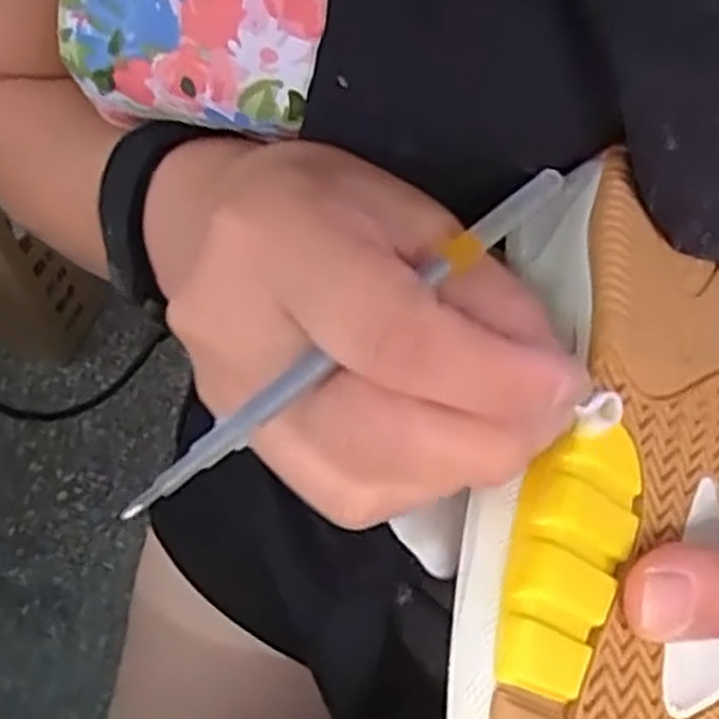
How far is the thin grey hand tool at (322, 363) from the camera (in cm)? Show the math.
Opposite edges: (122, 520), (563, 177)
Actual span parallel to the image plane ≈ 11.0 cm
Apparent span = √((563 - 122)² + (520 - 177)²) = 559 px
Focal length ≈ 860 px
Distance = focal length · actual span / apparent span = 860 · 11.0 / 559 = 16.9 cm
